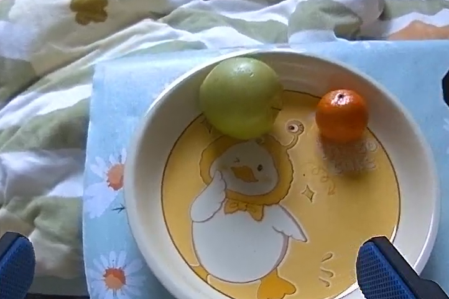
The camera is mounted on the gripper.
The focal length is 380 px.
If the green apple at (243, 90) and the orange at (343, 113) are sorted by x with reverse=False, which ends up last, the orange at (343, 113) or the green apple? The orange
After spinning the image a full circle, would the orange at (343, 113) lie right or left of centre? Right
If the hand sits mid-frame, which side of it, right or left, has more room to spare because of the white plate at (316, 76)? Left
